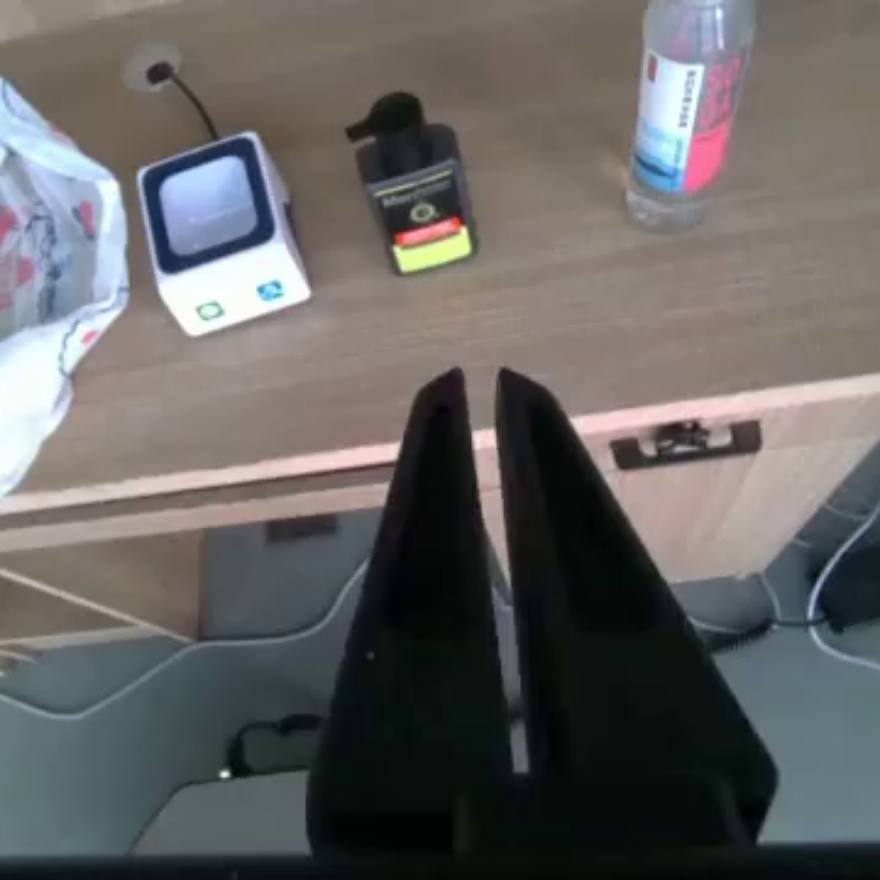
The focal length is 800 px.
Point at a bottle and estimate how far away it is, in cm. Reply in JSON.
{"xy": [675, 143], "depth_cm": 45.9}
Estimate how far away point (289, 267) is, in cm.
53.7
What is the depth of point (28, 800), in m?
1.18
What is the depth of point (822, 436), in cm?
58.3
